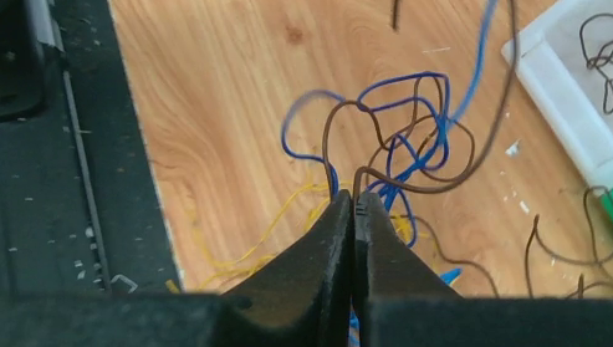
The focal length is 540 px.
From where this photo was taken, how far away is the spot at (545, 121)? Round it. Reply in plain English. Looking through the camera, the spot at (545, 121) is about 36 cm away.
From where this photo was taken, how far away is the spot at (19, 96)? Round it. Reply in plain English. Looking through the camera, the spot at (19, 96) is about 34 cm away.
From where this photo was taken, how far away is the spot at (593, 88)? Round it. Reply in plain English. Looking through the camera, the spot at (593, 88) is about 37 cm away.
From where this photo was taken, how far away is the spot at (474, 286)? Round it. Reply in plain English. Looking through the camera, the spot at (474, 286) is about 31 cm away.
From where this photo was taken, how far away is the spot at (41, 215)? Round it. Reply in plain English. Looking through the camera, the spot at (41, 215) is about 32 cm away.
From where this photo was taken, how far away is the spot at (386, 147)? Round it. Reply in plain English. Looking through the camera, the spot at (386, 147) is about 35 cm away.
